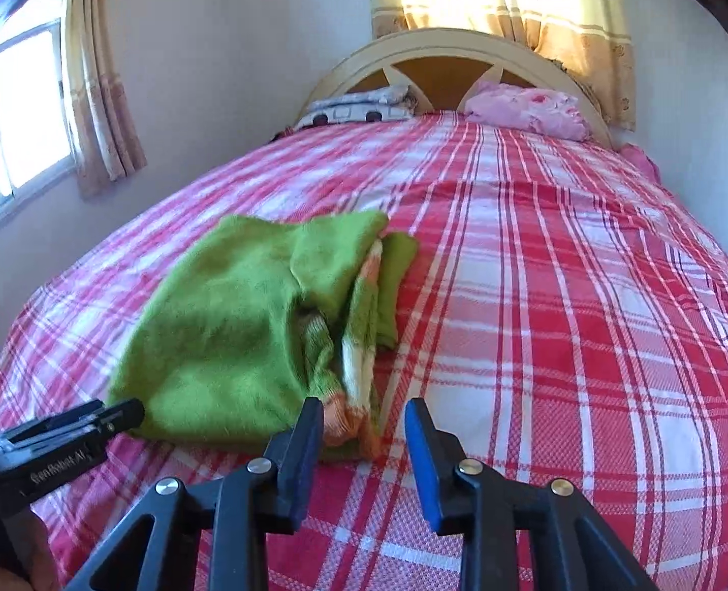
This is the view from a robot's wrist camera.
Comparing point column 326, row 303 with point column 215, row 128, the object at greater depth is point column 215, row 128.
The camera sees point column 310, row 546 at a depth of 11.7cm.
The depth at point column 212, row 469 is 15.3cm.
Looking at point column 555, row 396 and point column 210, row 173, the camera sits closer to point column 555, row 396.
The distance between the lens and point column 338, row 234 is 27.2cm.
The Euclidean distance from point column 215, row 128 to point column 210, row 173 measures 113.4cm.
